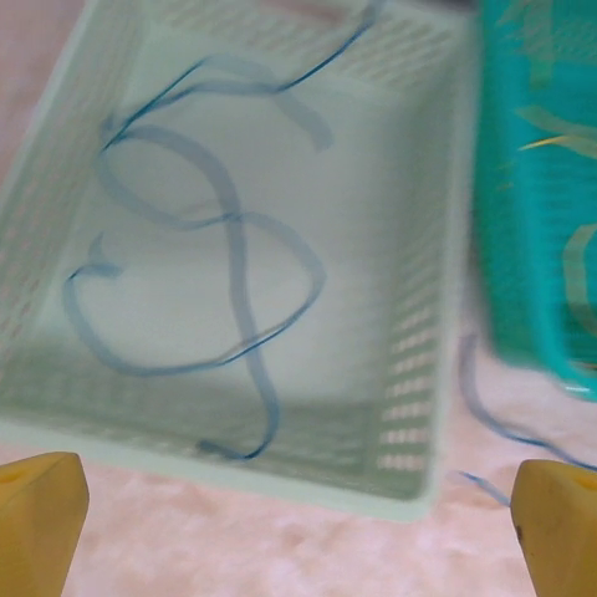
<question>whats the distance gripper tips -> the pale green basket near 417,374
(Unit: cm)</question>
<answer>20.4</answer>
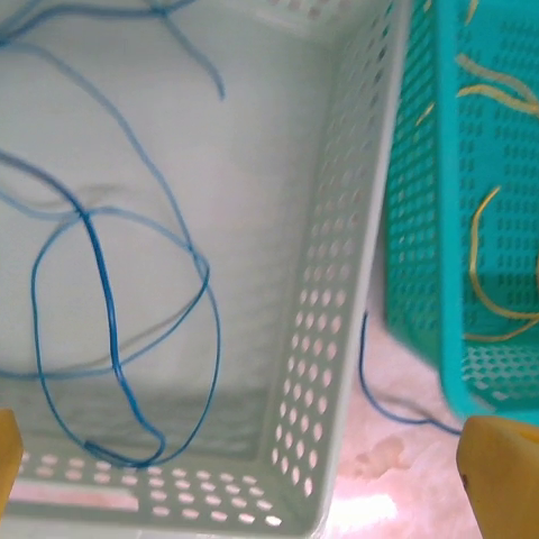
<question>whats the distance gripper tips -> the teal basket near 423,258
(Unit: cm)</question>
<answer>20.3</answer>
